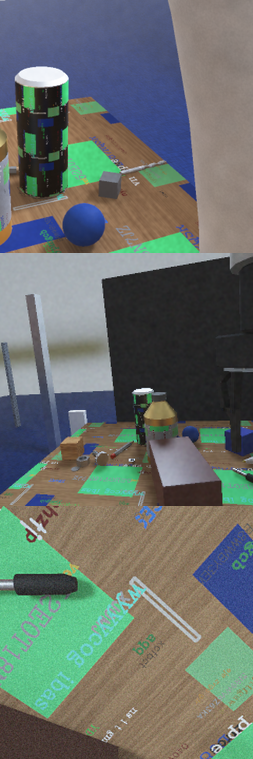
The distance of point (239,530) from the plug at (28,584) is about 5 inches.
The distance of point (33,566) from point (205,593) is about 4 inches.
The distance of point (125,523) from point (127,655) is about 3 inches.
